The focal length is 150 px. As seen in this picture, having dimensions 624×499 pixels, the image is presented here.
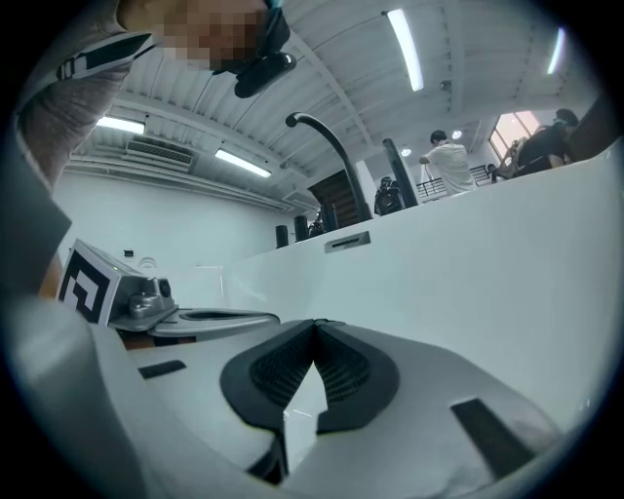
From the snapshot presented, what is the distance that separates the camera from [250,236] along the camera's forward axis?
3699mm

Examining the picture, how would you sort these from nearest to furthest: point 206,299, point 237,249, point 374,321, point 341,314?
1. point 374,321
2. point 341,314
3. point 206,299
4. point 237,249

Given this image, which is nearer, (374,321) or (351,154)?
(374,321)

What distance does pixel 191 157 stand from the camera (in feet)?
6.429

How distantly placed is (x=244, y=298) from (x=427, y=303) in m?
0.623

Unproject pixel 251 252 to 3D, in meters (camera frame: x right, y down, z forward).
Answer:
(-1.592, 0.140, 3.626)

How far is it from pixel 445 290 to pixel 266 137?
3081 millimetres

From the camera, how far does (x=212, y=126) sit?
1.591 metres

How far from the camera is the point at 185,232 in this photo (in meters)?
2.489

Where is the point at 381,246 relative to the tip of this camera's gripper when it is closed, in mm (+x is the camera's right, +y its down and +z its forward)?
(142, -56, 167)

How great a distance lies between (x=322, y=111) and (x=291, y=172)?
1.667 metres

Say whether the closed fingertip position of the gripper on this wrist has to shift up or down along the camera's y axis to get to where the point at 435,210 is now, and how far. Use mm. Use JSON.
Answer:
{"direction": "up", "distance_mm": 121}

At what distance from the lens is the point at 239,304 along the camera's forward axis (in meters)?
0.599

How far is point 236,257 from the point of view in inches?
129.86

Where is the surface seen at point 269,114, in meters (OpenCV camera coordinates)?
(-0.675, -2.078, 1.786)

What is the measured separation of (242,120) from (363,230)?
2.741 meters

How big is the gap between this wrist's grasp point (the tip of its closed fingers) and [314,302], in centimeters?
26.6

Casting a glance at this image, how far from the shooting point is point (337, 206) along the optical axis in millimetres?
4290

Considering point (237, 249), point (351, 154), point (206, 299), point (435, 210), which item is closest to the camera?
point (435, 210)

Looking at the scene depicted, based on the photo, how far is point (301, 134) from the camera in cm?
229.3

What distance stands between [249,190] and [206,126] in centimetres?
223.9

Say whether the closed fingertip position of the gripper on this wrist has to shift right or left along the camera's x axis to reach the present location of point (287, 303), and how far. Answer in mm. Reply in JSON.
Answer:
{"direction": "left", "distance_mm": 69}

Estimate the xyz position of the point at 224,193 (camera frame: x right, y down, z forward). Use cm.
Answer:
(-212.5, -130.6, 313.1)

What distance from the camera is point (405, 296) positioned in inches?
9.22

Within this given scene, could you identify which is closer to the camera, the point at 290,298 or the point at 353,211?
the point at 290,298

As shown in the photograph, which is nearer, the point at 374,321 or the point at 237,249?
the point at 374,321

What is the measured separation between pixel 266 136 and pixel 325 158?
138.5 centimetres
